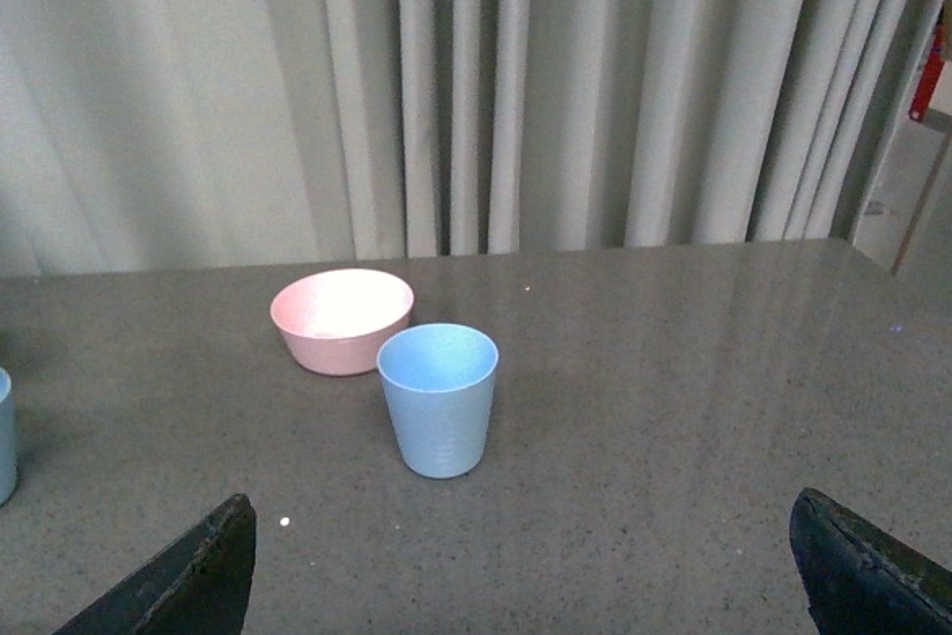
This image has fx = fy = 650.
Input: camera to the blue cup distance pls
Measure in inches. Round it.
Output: I'd say 15 inches.
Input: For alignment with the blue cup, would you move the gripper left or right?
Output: It's left for the blue cup.
